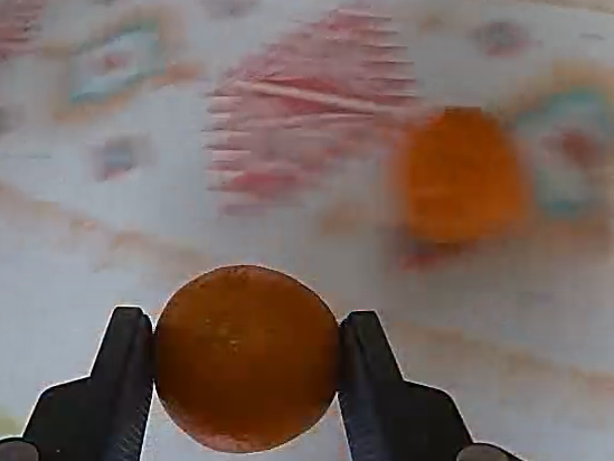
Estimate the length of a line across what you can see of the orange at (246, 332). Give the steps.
Actual size ~ 3.2 cm
Edges: (246, 265), (246, 451)
Size in pixels = 451 - 265 = 186 px
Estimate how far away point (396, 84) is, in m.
0.23
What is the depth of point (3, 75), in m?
0.30
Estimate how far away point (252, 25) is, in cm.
27.5
